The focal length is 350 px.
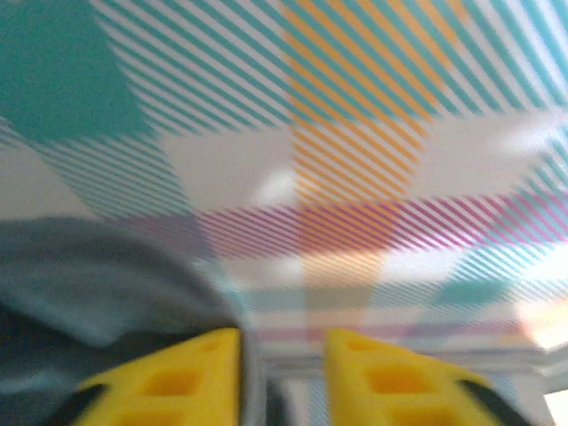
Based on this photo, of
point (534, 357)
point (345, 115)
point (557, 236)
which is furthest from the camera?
point (534, 357)

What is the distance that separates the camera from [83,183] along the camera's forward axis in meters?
0.27

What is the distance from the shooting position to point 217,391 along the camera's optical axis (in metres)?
0.06

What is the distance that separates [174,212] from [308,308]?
0.28m

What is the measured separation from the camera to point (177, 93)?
19.9cm

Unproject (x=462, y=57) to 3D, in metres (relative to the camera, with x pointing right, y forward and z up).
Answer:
(0.096, 0.180, 0.082)

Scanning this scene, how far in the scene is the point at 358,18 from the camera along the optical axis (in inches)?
6.45

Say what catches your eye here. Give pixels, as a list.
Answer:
- cloth (98, 276)

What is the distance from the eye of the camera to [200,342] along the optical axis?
80mm

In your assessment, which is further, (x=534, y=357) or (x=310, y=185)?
(x=534, y=357)

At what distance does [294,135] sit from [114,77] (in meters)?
0.11

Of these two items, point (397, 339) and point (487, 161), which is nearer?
point (487, 161)

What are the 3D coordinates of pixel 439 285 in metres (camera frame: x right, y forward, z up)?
(0.199, 0.429, -0.088)

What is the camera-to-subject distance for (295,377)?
777 millimetres

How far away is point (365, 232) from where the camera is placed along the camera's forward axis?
328 mm

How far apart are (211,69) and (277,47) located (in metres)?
0.04

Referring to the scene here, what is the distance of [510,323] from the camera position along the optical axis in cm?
56.6

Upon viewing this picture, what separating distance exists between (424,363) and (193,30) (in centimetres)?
17.1
